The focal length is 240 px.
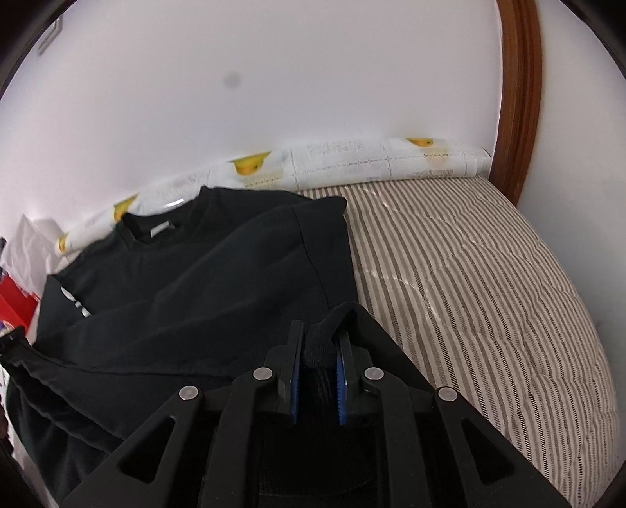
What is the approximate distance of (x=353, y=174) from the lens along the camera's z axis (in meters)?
0.30

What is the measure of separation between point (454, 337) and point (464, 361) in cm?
2.2

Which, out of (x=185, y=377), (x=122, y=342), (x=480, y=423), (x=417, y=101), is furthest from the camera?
(x=417, y=101)

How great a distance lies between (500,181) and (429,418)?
48.7 centimetres

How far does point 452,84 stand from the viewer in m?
0.25

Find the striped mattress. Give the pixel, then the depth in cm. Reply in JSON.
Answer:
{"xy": [489, 281], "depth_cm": 18.8}

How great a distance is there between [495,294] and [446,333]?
7.1 cm

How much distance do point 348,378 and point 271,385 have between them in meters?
0.03

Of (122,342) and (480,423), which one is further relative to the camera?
(122,342)

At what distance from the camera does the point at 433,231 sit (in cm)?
24.0

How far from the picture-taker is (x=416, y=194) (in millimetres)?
293

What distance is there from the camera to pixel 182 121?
27.3 centimetres

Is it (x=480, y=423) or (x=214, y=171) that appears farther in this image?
(x=214, y=171)

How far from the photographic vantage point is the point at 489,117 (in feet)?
0.94

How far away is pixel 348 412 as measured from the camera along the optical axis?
0.07 metres

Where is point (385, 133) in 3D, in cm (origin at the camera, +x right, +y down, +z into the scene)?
(10.7, -20.5, 32.0)

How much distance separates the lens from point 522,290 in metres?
0.17

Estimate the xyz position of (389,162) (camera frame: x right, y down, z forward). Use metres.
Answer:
(0.099, -0.143, 0.297)
